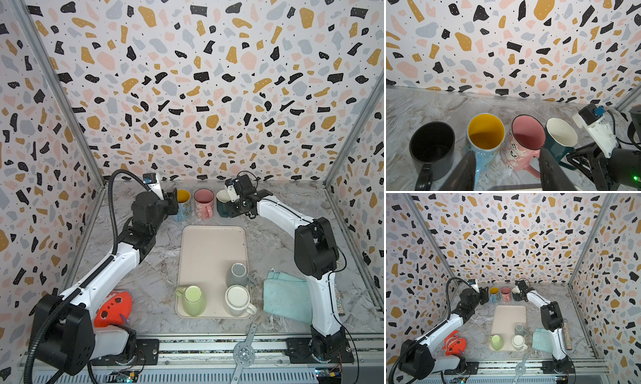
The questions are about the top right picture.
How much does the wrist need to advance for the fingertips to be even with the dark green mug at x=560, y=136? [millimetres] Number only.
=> 214
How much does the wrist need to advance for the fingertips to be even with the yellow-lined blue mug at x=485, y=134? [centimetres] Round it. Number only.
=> 20
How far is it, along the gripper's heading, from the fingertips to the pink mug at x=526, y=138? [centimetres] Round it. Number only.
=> 21
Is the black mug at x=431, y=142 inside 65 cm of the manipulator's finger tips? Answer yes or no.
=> yes
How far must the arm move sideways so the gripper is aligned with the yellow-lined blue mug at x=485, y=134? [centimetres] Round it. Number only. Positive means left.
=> +6
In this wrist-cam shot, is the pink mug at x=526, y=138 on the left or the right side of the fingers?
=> right
